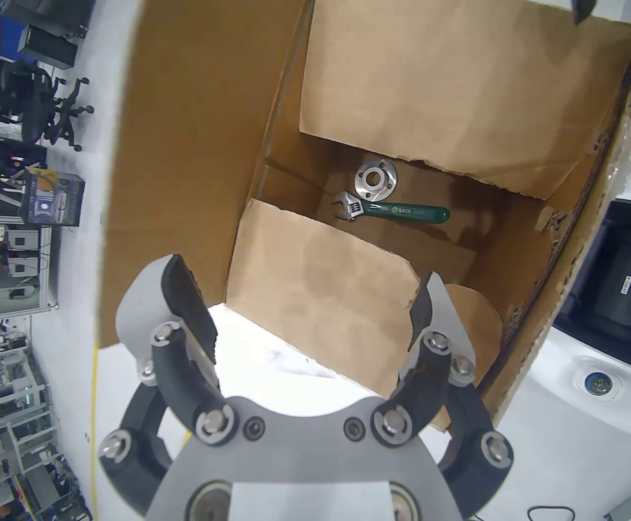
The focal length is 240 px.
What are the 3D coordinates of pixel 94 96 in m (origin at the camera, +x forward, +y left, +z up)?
(1.939, 1.901, 1.484)

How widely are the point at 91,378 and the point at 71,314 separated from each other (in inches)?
27.38

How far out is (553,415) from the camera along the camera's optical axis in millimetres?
674

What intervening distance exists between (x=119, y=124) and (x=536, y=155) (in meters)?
0.277

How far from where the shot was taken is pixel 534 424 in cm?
70.0

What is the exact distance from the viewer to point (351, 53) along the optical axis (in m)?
0.198

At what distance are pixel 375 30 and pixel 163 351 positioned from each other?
0.266 metres

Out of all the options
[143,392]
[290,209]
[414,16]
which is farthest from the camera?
[290,209]

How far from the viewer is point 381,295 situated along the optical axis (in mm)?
187

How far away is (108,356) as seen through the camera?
1981mm

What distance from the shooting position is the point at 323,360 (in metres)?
0.223

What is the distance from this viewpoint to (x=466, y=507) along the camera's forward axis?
0.062m

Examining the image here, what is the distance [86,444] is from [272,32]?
402.0 cm

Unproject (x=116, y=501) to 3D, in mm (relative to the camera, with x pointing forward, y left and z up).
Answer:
(2151, 1980, -2492)

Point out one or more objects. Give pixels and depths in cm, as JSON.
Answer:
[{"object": "round metal flange", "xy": [377, 179], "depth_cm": 32.2}, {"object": "wrench", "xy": [395, 211], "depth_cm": 31.7}]

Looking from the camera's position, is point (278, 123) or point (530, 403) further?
point (530, 403)

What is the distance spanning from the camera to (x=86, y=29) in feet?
6.745

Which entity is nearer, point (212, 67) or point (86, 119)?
point (212, 67)
